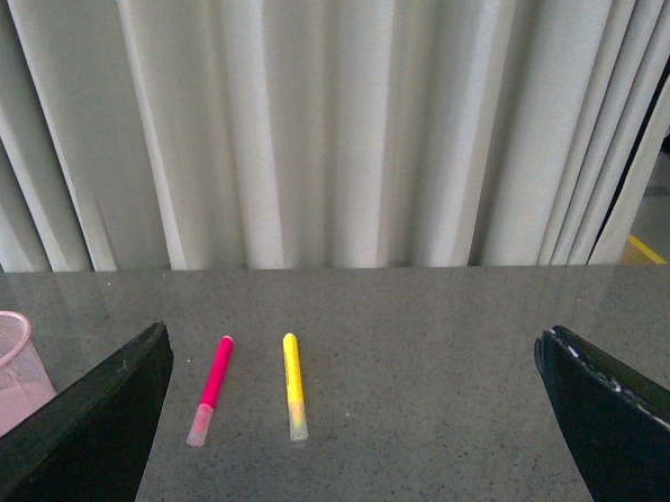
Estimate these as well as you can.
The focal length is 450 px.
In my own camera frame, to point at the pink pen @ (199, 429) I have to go down.
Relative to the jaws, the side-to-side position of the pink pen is 11.1 centimetres left.
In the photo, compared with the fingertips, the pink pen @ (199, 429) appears lower.
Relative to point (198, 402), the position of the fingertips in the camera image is higher.
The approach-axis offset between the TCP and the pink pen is 19.1 centimetres.
